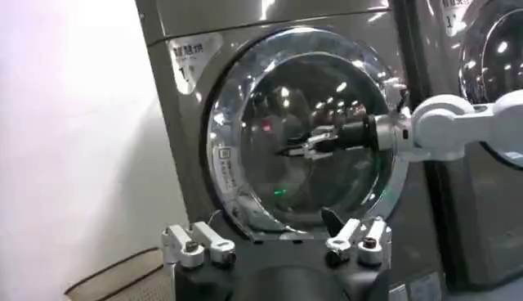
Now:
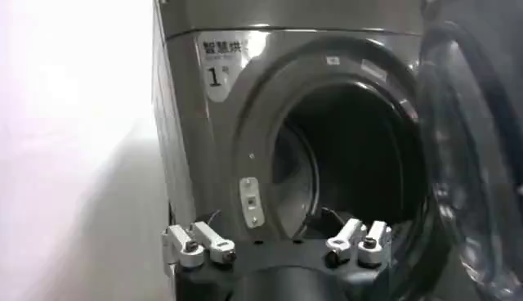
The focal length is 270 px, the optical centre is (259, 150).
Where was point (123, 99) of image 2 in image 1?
[141, 80]
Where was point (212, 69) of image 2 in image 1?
[181, 69]
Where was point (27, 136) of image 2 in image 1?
[68, 117]
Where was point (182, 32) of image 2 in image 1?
[156, 41]
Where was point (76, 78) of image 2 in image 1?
[100, 65]
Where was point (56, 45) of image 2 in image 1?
[81, 36]
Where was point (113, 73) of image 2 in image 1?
[130, 57]
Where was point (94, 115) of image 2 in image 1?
[118, 96]
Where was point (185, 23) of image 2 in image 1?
[160, 32]
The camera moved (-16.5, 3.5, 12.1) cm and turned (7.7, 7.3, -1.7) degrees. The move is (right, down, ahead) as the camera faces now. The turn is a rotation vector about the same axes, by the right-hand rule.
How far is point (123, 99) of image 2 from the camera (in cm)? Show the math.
In image 1: (141, 80)
Lens distortion: small
Without the rotation = (141, 80) rotated by (-7.7, -7.3, 1.7) degrees = (103, 110)
Parallax in x = 103 - 123 = -20 px
Pixels from centre = 103 - 259 = -156 px
Depth = (focal length * move right - pixels from centre * move ahead) / parallax = (270 * (-16.5) - (-156) * 12.1) / (-20) = (-4455 - (-1887.6)) / (-20) = -2567.4 / (-20) = 128.4 cm
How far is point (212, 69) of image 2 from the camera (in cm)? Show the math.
In image 1: (181, 69)
Lens distortion: small
Without the rotation = (181, 69) rotated by (-7.7, -7.3, 1.7) degrees = (147, 102)
Parallax in x = 147 - 212 = -65 px
Pixels from centre = 147 - 259 = -112 px
Depth = (focal length * move right - pixels from centre * move ahead) / parallax = (270 * (-16.5) - (-112) * 12.1) / (-65) = (-4455 - (-1355.2)) / (-65) = -3099.8 / (-65) = 47.7 cm
